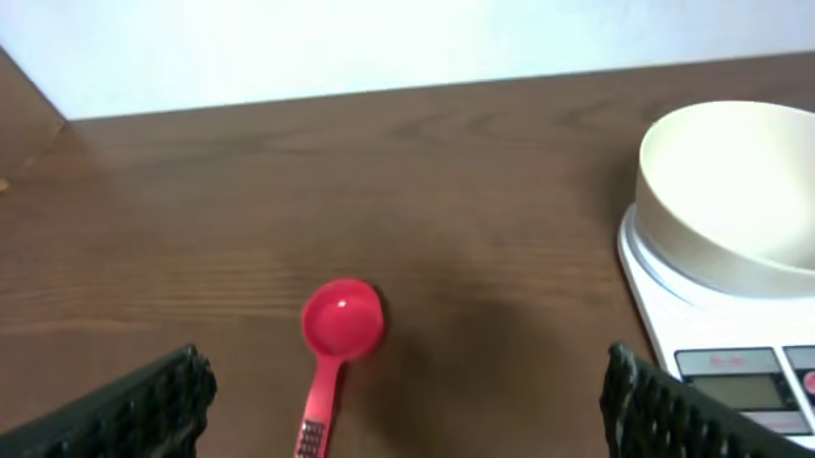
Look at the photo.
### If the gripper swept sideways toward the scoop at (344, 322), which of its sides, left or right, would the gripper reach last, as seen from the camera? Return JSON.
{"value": "left"}

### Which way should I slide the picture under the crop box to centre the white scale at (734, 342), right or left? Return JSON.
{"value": "left"}

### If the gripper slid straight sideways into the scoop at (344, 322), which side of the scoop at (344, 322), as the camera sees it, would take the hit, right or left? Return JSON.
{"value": "right"}

